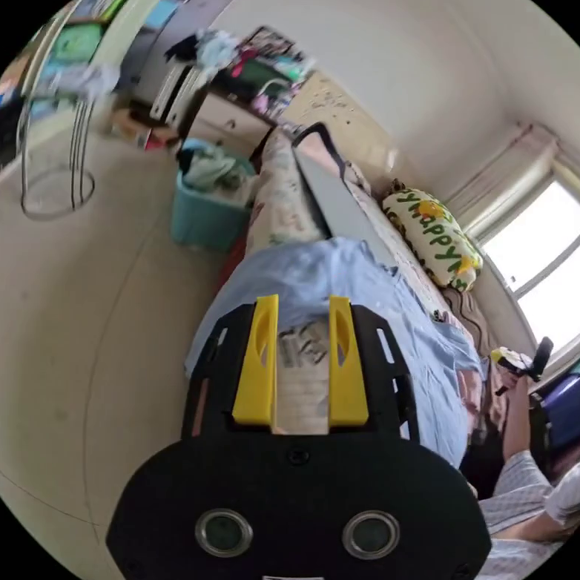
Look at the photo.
(1) Tell me if the spot at [310, 350] is farther away than the spot at [374, 357]. (yes/no)
Solution: Yes.
(2) What's the depth to the spot at [337, 373]? Give it in centimeters.
Solution: 7.4 cm.
(3) the spot at [298, 421] or the spot at [439, 409] nearer to camera
Solution: The spot at [298, 421].
(4) What's the camera's distance to the spot at [180, 229]? Give it in centimeters.
Solution: 75.9 cm.
